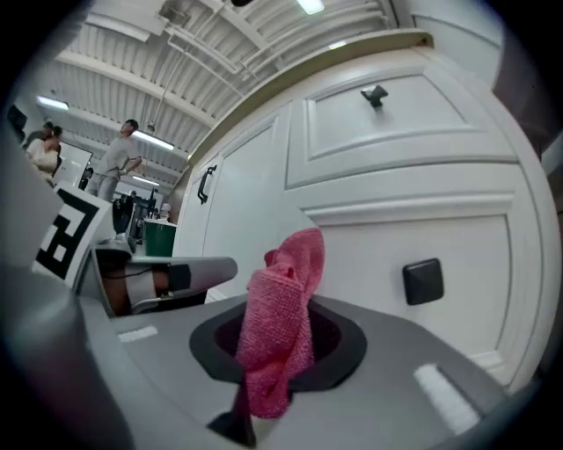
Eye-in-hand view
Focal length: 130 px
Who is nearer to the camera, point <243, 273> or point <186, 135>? point <243, 273>
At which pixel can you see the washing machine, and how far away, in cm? I can't spot any washing machine.
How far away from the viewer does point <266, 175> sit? 20.3cm
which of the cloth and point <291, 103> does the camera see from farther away point <291, 103>
